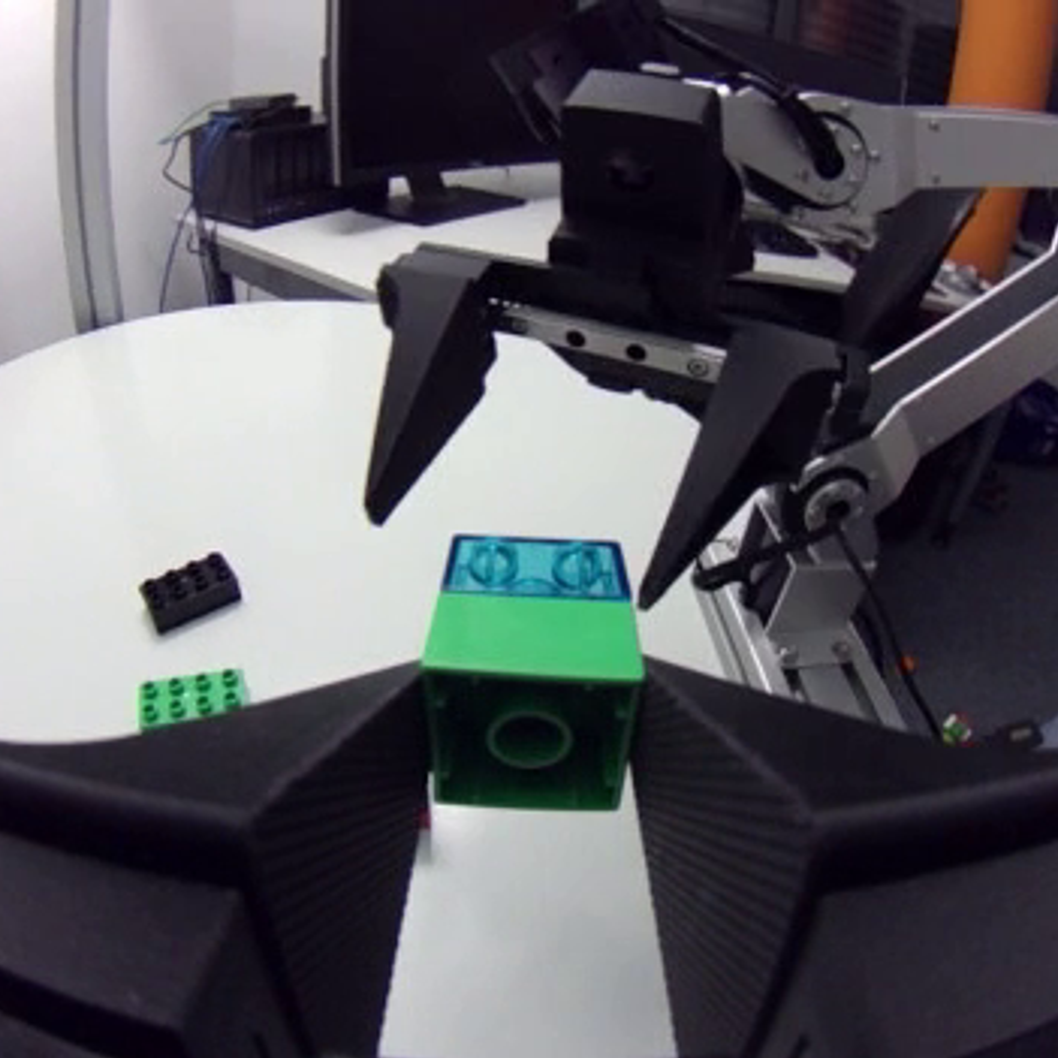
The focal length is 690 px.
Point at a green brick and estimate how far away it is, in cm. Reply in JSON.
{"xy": [535, 700], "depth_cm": 9.8}
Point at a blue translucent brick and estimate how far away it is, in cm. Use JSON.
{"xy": [535, 568], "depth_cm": 11.6}
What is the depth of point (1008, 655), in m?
1.39
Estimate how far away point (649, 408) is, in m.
0.68
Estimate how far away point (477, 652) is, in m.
0.10
